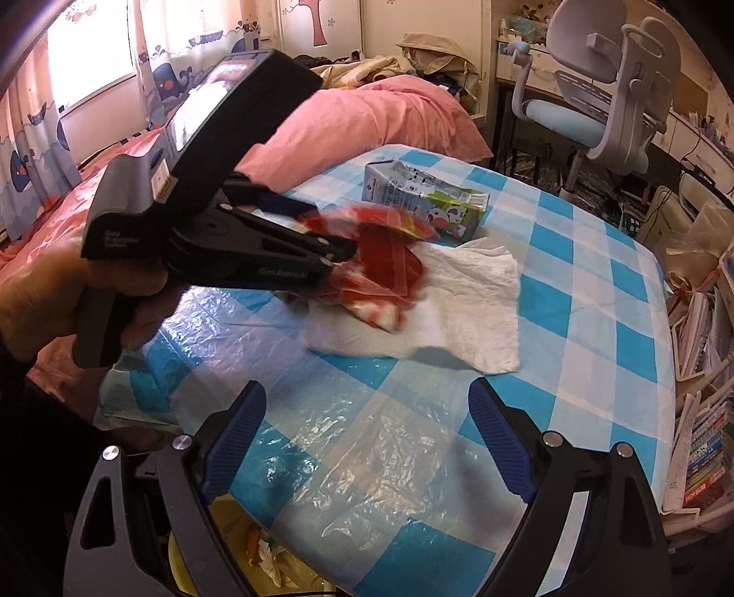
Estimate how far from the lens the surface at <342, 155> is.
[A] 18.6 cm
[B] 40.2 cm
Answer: B
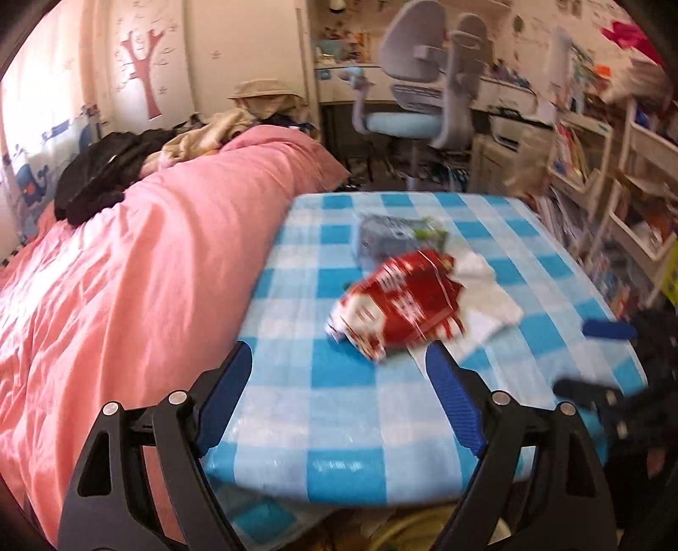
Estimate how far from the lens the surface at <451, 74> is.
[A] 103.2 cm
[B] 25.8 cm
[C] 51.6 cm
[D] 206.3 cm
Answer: C
